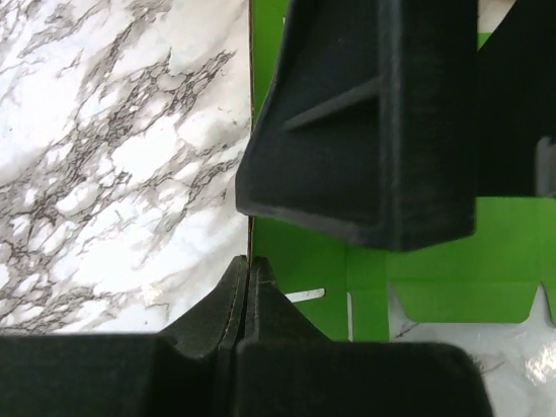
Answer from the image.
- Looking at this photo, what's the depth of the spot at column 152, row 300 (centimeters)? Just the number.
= 26.8
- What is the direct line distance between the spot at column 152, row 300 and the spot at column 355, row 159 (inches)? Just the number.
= 8.8
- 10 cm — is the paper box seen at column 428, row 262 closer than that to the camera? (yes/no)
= no
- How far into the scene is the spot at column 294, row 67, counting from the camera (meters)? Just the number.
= 0.096
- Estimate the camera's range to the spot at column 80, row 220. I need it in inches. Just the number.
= 11.8
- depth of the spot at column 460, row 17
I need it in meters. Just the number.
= 0.062
